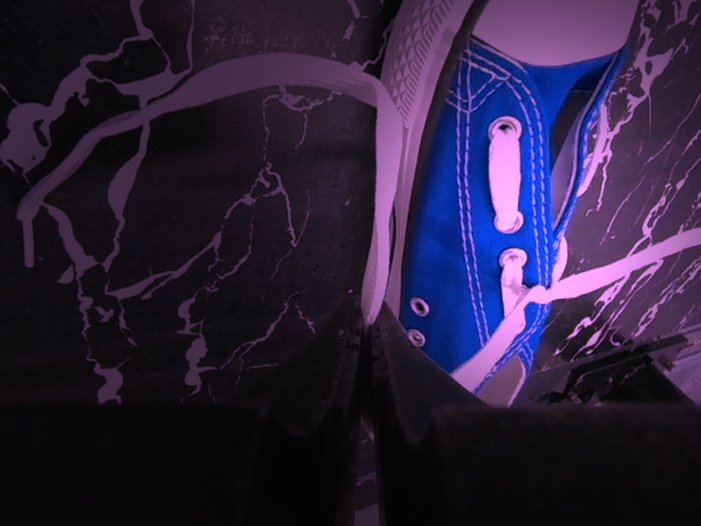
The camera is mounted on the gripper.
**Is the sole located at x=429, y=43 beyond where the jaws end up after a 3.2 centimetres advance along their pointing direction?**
Yes.

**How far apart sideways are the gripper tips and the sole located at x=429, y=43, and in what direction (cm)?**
Right: 1.9 centimetres.

